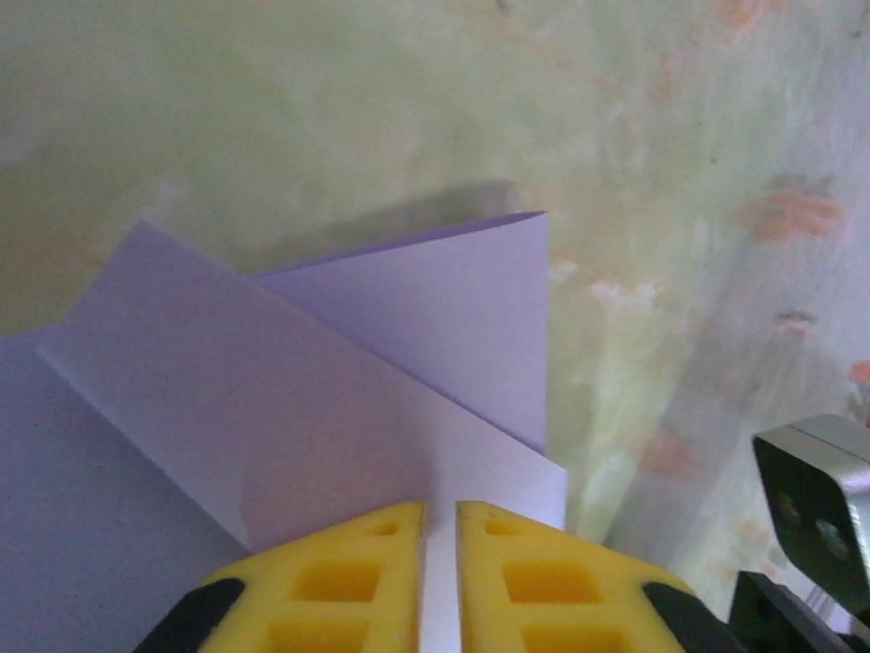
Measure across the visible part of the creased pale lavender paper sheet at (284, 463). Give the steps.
Actual span ≈ 2.9 cm
Edges: (239, 540), (355, 346)
Apparent span = √((355 - 239)² + (540 - 346)²) = 226 px
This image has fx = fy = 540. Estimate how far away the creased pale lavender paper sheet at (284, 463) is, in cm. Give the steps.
Depth = focal length · actual span / apparent span = 540 · 2.9 / 226 = 6.9 cm
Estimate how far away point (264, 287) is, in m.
0.066
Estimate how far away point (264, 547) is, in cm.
7.1
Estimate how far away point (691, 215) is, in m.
0.165
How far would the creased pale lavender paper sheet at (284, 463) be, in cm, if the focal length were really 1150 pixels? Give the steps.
Depth = focal length · actual span / apparent span = 1150 · 2.9 / 226 = 14.8 cm
